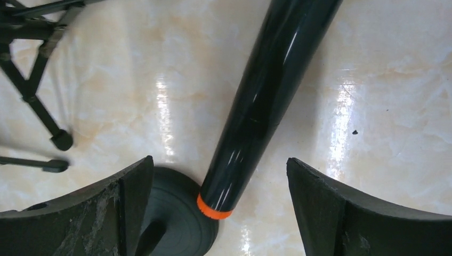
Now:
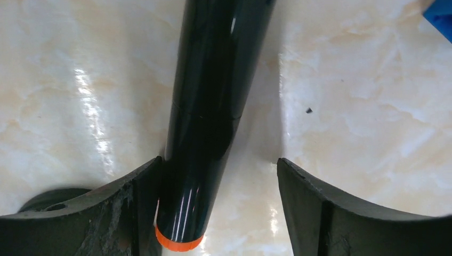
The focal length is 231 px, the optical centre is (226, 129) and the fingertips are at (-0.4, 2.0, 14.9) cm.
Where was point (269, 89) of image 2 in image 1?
[321, 111]
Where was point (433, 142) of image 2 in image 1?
out of view
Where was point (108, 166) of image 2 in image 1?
[192, 155]
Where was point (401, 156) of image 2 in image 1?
[448, 186]
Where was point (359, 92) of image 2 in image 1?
[404, 121]
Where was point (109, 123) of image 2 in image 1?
[199, 124]
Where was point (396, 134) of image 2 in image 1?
[444, 164]
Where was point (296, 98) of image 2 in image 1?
[343, 121]
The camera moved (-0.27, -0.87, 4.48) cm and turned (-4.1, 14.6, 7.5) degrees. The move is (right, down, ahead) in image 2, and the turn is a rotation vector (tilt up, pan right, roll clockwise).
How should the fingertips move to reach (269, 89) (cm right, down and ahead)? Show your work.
Same point in image 1: (321, 111)
Lens distortion: small
With the camera's turn undone = (321, 111) rotated by (4.1, -14.6, -7.5) degrees = (254, 88)
Shift in x = 254 - 269 = -15 px
Pixels from centre = 254 - 226 = 28 px
Depth = (focal length * move right - pixels from centre * move ahead) / shift = (231 * (-0.27) - 28 * 4.48) / (-15) = (-62.37 - 125.44) / (-15) = -187.81 / (-15) = 12.5 cm
Right of the camera = (x - centre x) * depth / focal length = (269 - 226) * 12.5 / 231 = 2.3 cm
Down from the camera = (y - centre y) * depth / focal length = (89 - 129) * 12.5 / 231 = -2.2 cm
Offset = (right, down, depth) - fingertips = (2.3, -2.2, 12.5) - (-0.4, 2.0, 14.9) = (2.7, -4.2, -2.4) cm
Between the fingers? no
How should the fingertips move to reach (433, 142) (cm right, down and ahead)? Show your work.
Same point in image 1: out of view, so can't triangulate
Depth ~ 15.2 cm
Right of the camera ~ 13.8 cm
Down from the camera ~ 0.8 cm
Offset = (right, down, depth) - fingertips = (13.8, 0.8, 15.2) - (-0.4, 2.0, 14.9) = (14.2, -1.2, 0.3) cm
Between the fingers? no
